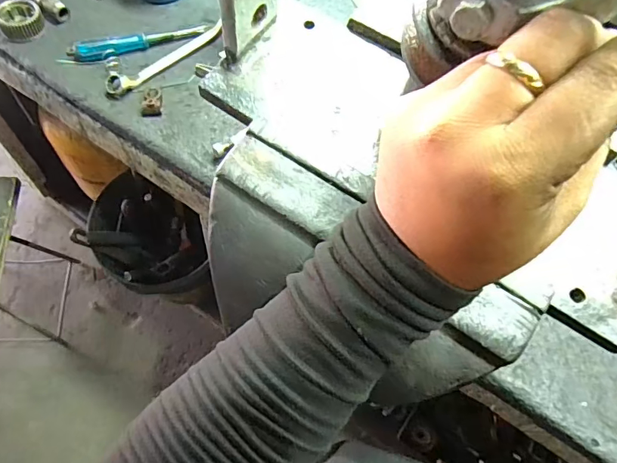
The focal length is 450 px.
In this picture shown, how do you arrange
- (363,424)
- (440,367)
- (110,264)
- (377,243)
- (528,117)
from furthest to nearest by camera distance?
1. (363,424)
2. (110,264)
3. (440,367)
4. (377,243)
5. (528,117)

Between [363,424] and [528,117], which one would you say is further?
[363,424]

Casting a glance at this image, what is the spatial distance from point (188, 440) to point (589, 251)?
0.258 metres

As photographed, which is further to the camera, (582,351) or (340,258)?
(582,351)

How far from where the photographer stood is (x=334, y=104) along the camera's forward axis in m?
0.309

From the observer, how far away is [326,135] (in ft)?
0.971

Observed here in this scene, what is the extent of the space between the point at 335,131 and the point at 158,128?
382 mm

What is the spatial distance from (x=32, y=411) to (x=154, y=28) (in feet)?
3.598

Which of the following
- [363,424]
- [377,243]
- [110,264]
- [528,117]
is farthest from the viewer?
[363,424]

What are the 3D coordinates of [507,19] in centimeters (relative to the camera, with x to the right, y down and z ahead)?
(6.5, -6.9, 15.3)

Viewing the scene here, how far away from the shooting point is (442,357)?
243 mm

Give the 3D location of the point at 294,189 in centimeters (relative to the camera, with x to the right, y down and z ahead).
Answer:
(-0.9, -2.5, 26.6)

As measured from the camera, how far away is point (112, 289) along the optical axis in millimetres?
1305

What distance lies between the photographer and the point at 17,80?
2.211 feet

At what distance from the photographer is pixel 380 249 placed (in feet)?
0.636

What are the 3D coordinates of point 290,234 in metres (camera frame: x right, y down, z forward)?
(-0.011, 0.002, 0.263)

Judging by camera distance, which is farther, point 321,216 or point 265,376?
point 321,216

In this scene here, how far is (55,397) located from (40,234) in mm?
501

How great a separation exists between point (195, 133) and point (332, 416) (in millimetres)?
473

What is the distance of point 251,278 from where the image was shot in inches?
10.81

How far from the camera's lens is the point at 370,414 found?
117.9 cm

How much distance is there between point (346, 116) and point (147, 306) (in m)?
1.189

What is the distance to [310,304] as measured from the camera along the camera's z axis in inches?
8.06
